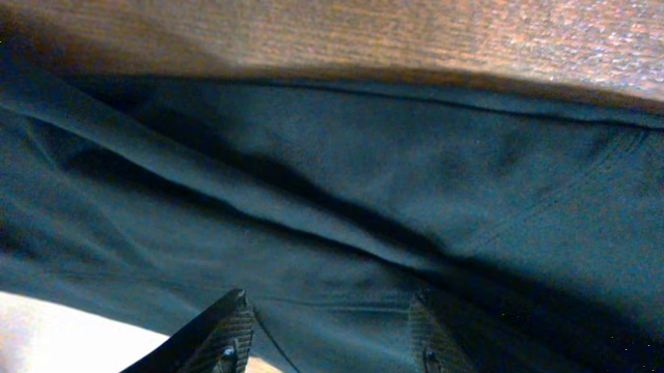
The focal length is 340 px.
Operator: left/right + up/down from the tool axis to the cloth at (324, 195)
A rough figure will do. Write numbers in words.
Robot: Left by zero centimetres and up by one centimetre.
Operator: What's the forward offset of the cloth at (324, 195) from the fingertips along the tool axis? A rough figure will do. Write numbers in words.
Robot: Five centimetres.
